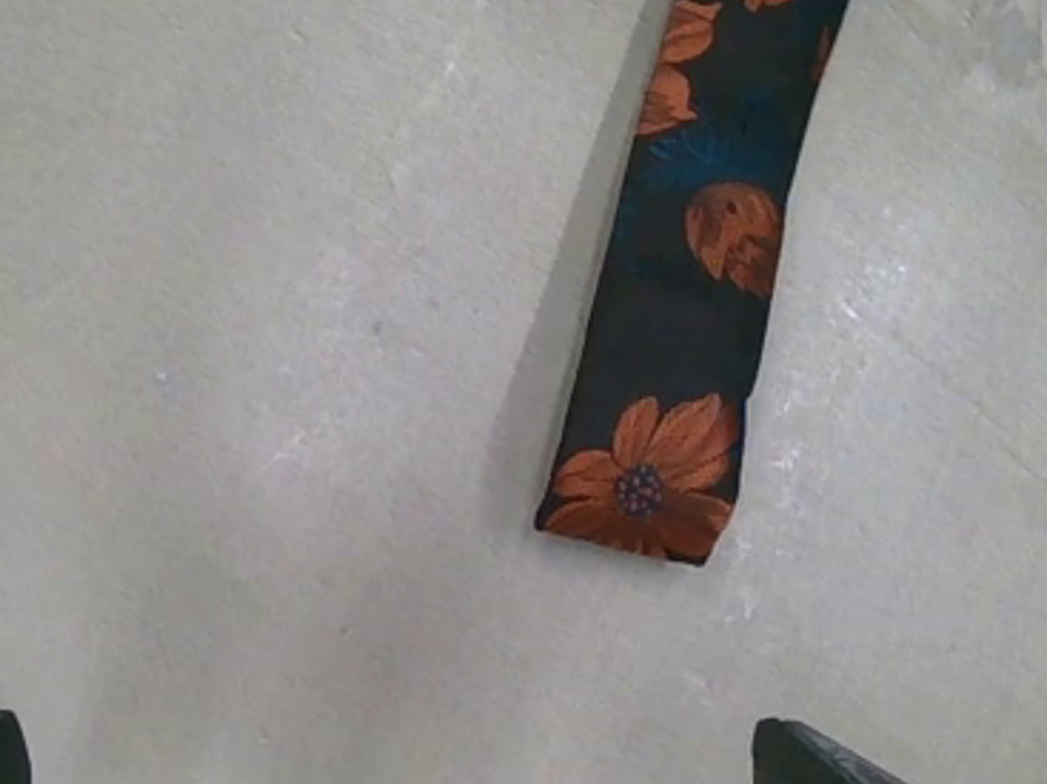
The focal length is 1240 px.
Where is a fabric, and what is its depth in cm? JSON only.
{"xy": [643, 488], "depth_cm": 23.7}
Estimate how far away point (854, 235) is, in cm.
26.1
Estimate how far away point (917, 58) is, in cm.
26.2
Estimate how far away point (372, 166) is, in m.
0.250
